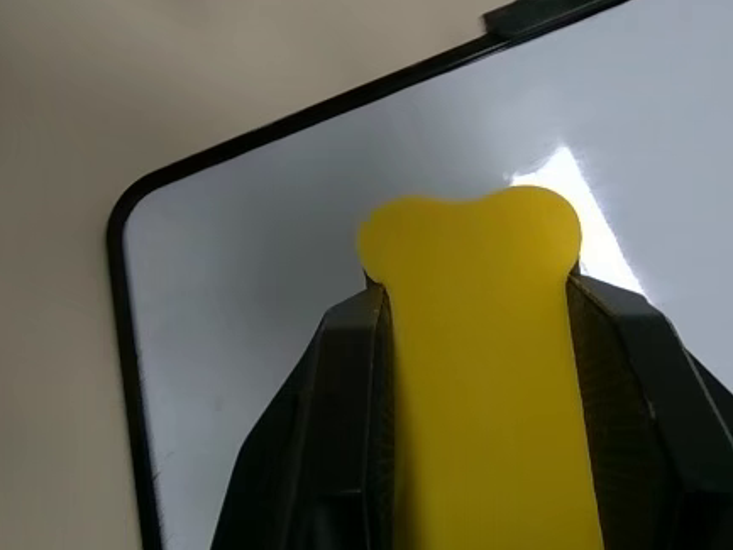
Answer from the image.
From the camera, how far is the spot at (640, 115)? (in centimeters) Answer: approx. 11.1 centimetres
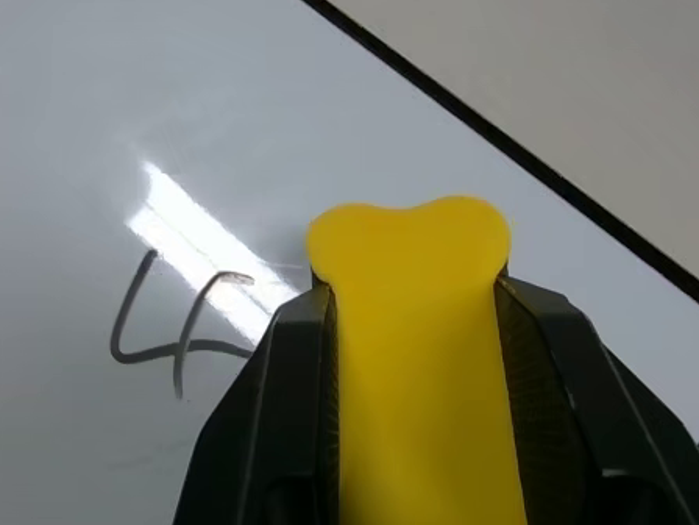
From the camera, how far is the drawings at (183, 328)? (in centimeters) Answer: approx. 12.2 centimetres
